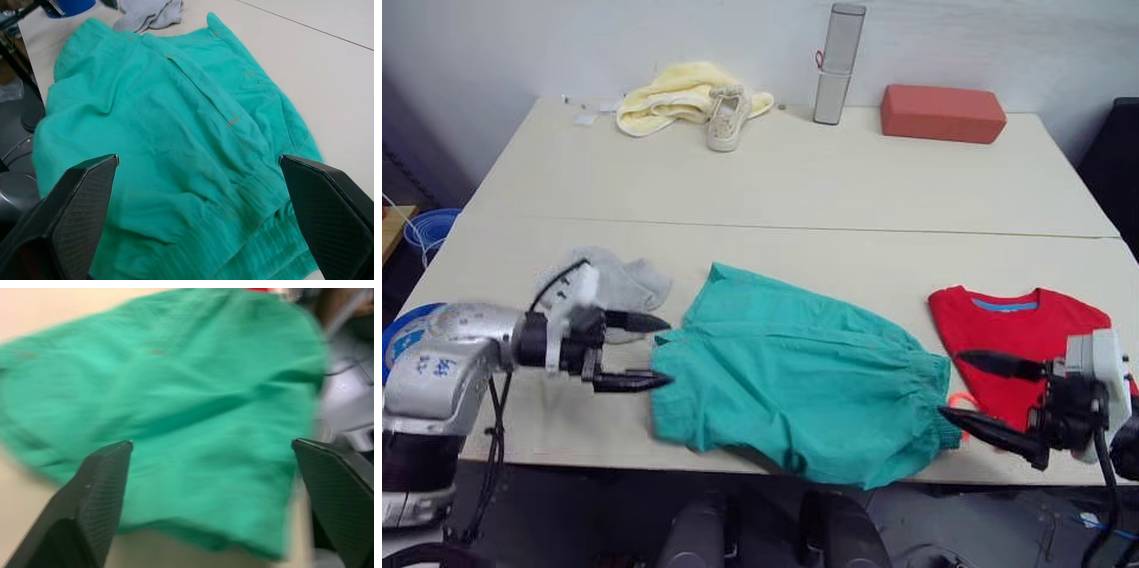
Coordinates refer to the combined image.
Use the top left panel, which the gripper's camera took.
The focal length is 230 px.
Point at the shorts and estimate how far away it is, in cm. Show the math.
Pixel: (174, 146)
Edges: (33, 146), (316, 146)
Apparent size = 316 − 33 = 283 px
Real size ≈ 23.1 cm
Distance from the camera = focal length × real size ÷ apparent size = 230 × 23.1 ÷ 283 = 18.8 cm
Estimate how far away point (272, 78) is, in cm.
26.6
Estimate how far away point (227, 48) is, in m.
0.32
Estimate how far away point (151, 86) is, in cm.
25.9
